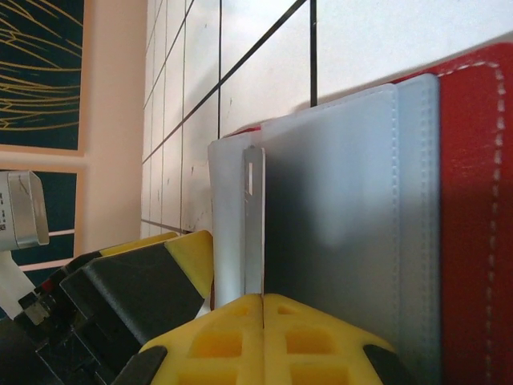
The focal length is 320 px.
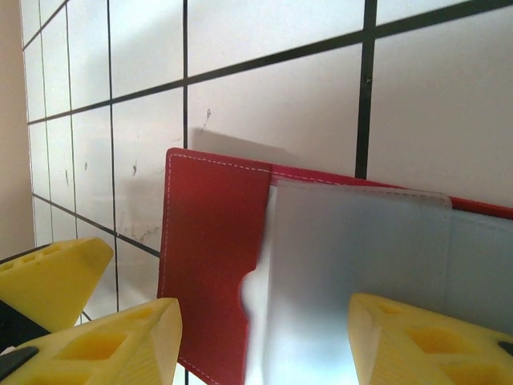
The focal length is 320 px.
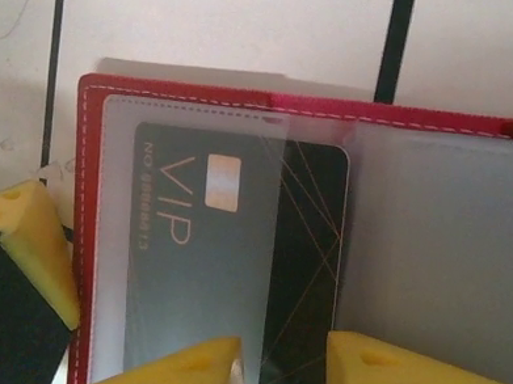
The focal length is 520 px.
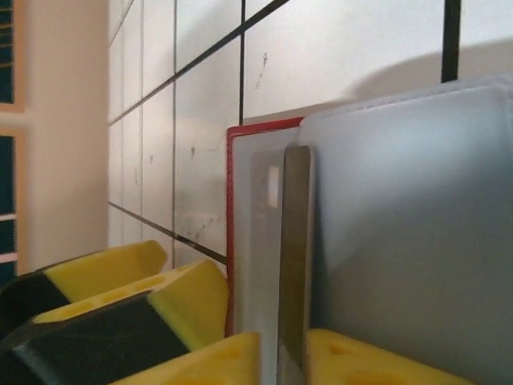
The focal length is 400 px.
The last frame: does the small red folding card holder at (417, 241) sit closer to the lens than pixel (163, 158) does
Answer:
yes
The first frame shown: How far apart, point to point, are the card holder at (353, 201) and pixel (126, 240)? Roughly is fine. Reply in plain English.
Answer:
About 0.60 meters, straight-line.
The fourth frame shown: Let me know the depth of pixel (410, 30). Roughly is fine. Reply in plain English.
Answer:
Approximately 0.09 meters.
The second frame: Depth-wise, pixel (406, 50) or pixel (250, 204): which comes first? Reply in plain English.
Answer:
Pixel (406, 50) is the nearer one.
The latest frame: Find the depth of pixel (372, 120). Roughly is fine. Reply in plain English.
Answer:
Looks like 0.09 meters.
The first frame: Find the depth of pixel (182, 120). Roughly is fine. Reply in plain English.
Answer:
Looks like 0.29 meters.
